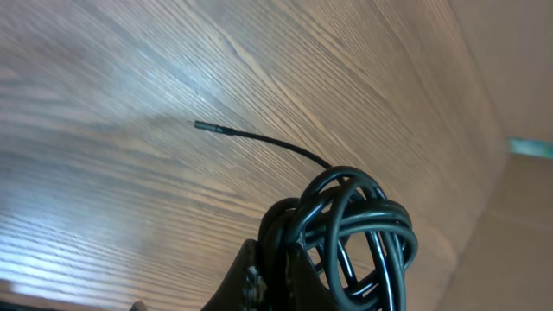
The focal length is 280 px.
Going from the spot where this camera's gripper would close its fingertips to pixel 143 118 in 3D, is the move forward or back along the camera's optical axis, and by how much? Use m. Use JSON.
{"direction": "forward", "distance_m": 0.218}

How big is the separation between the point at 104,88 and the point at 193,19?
0.124 meters

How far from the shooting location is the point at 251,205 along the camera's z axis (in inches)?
16.18

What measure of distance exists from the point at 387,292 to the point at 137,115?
0.298 m

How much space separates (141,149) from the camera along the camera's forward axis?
1.045ft

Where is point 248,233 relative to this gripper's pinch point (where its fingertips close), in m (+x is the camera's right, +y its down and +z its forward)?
(-0.042, 0.082, 0.324)

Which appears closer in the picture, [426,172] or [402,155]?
[402,155]

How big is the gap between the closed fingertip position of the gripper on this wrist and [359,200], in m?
0.038

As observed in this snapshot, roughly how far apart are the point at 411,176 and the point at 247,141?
41.3 cm

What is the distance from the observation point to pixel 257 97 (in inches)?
14.99

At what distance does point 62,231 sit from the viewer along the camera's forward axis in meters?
0.294

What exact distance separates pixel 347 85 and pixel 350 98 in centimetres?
2.1

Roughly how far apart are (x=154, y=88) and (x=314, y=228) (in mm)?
280

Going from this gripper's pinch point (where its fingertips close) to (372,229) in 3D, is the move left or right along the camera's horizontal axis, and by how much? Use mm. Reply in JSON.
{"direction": "right", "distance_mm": 36}

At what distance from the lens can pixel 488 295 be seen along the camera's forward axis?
29.65 inches

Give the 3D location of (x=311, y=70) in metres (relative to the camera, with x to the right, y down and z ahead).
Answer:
(0.051, -0.127, 0.419)

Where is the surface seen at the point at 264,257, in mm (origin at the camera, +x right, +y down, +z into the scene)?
(-4, 32, 88)

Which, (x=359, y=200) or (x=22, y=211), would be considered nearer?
(x=359, y=200)

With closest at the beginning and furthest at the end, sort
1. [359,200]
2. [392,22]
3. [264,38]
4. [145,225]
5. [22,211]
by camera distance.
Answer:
[359,200] < [22,211] < [145,225] < [264,38] < [392,22]

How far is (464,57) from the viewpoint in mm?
634

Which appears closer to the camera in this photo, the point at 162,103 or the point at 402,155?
the point at 162,103

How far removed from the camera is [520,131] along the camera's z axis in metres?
0.795

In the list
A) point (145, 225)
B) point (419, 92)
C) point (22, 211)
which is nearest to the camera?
point (22, 211)

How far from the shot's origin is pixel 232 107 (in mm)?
366

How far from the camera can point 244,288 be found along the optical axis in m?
0.063

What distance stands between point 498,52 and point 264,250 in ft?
2.479

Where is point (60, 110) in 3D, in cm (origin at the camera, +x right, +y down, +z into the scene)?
(-21.2, -4.5, 27.3)
